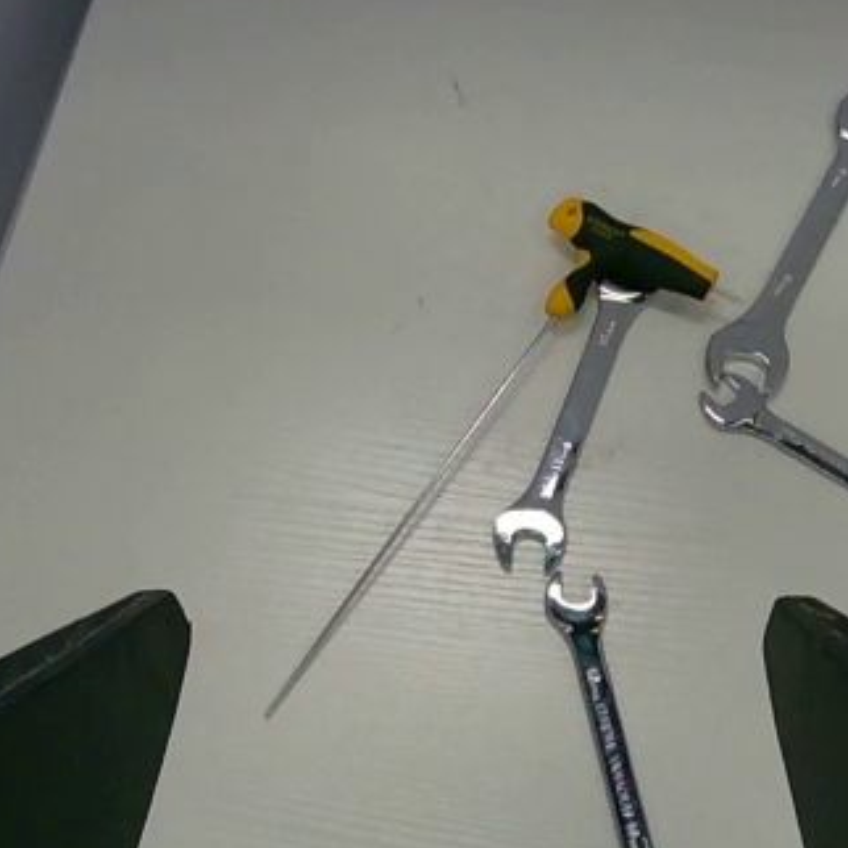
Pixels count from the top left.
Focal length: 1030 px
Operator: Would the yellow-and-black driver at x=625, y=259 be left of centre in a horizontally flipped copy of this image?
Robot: yes
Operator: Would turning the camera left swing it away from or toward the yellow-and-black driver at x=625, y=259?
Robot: away from
